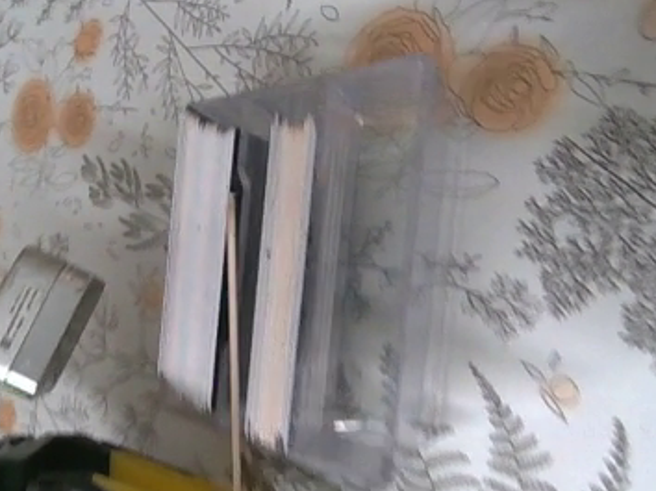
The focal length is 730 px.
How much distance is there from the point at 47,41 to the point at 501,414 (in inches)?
11.57

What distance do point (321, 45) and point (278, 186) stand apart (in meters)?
0.10

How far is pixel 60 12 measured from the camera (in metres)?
0.37

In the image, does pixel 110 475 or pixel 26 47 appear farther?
pixel 26 47

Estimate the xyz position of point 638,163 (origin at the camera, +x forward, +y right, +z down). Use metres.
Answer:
(0.207, 0.082, -0.021)

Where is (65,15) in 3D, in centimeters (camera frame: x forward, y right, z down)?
(36.3, -13.4, -11.7)

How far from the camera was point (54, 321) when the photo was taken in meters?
0.20

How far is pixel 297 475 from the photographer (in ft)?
0.85

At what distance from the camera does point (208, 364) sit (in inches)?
8.45

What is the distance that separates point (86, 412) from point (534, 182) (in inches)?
8.96

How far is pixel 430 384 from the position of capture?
23.4cm

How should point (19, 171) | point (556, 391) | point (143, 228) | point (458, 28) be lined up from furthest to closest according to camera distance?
point (19, 171) > point (143, 228) > point (458, 28) > point (556, 391)

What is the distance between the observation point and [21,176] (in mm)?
376

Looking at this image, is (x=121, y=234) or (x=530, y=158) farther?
(x=121, y=234)

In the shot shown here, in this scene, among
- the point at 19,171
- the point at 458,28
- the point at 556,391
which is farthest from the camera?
the point at 19,171

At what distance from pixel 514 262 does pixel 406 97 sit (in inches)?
2.48

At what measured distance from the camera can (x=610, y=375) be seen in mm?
205

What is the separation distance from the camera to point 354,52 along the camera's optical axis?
26.2cm

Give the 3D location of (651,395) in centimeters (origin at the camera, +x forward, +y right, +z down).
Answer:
(19.9, 8.4, 4.0)

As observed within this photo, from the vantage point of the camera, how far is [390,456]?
0.24 m

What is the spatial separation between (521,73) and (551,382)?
9.1 centimetres

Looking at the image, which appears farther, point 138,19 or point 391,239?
point 138,19

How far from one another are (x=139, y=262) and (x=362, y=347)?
120mm
